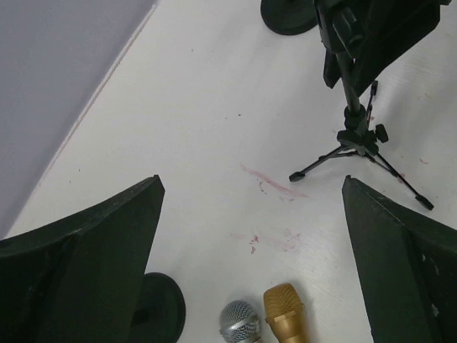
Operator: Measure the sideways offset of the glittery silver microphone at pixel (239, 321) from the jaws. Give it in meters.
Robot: 0.026 to the left
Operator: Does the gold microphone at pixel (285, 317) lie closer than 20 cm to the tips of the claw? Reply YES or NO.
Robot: NO
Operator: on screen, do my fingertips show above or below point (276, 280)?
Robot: above
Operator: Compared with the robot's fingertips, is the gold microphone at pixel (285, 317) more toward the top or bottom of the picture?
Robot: bottom
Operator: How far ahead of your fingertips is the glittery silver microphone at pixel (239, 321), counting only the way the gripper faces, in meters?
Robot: 0.007
